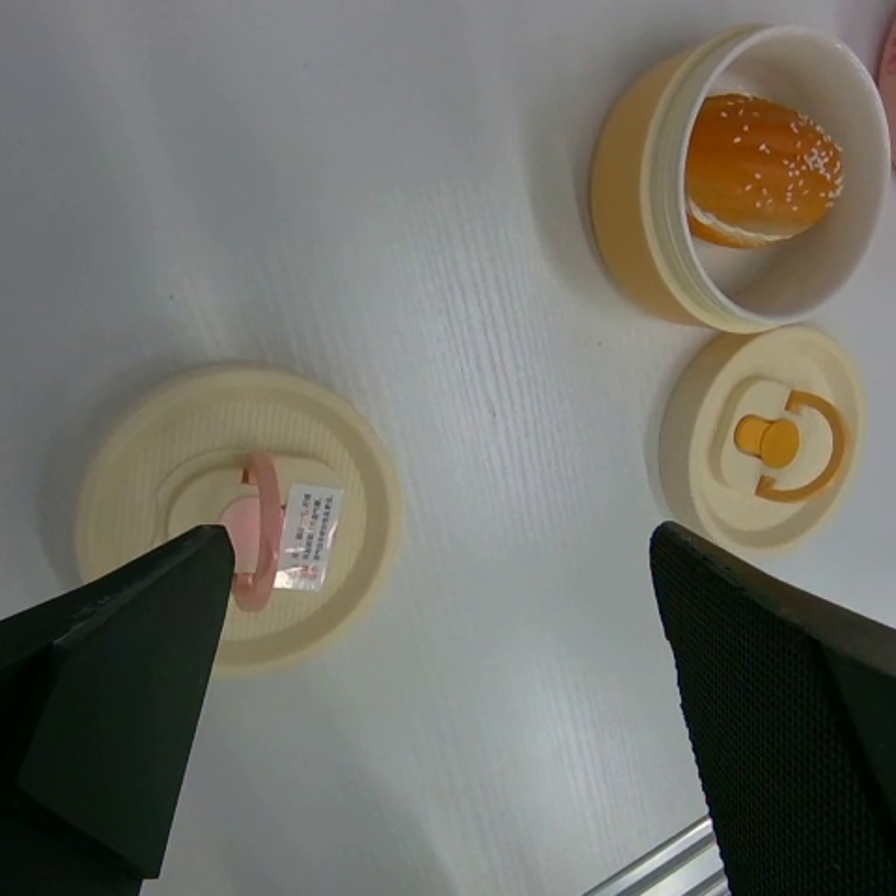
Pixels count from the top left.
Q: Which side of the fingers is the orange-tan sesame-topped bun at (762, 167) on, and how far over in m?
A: 0.120 m right
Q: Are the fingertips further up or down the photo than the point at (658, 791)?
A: up
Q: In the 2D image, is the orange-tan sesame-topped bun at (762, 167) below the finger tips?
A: no
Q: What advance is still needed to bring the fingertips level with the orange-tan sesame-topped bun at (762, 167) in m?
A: 0.170 m
